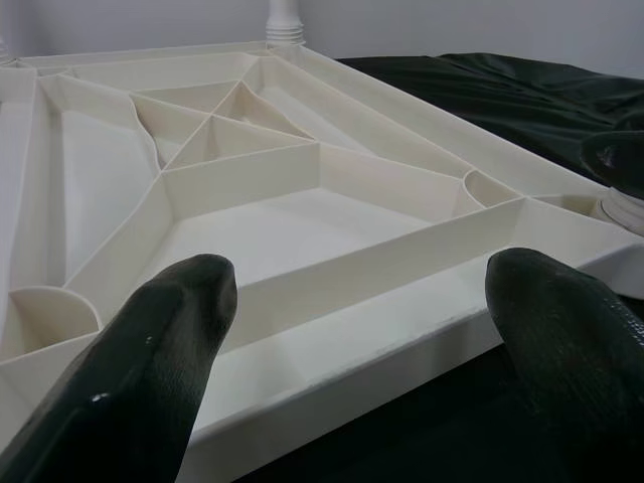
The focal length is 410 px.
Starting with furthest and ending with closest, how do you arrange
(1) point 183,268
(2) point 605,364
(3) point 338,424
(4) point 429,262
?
(4) point 429,262
(3) point 338,424
(1) point 183,268
(2) point 605,364

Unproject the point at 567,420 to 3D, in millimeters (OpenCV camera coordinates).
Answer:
(42, 31, 70)

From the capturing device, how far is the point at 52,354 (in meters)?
0.109

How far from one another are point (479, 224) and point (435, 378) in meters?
0.070

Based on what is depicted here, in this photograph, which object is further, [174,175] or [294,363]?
[174,175]

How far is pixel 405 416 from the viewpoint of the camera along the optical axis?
5.57 inches

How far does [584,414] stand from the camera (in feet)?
0.217

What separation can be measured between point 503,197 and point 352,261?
3.54 inches

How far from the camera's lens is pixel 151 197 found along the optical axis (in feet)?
0.621

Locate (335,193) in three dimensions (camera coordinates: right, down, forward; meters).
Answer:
(0.007, -0.029, 0.253)

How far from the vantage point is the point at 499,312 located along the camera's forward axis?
0.095 m

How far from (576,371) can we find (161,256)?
0.167 m

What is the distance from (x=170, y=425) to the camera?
67mm

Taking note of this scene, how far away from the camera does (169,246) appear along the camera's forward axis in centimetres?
19.5

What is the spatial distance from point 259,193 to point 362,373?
148 mm

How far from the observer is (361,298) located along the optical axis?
0.554 feet

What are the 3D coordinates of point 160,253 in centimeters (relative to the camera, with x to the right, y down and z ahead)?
(-7.6, 0.6, 18.9)

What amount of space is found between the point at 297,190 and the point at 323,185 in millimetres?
17

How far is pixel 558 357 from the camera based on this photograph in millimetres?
72

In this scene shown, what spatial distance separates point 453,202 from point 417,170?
0.026m

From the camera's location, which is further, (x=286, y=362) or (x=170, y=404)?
(x=286, y=362)

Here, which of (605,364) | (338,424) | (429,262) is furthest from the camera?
(429,262)

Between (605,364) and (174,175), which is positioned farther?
(174,175)
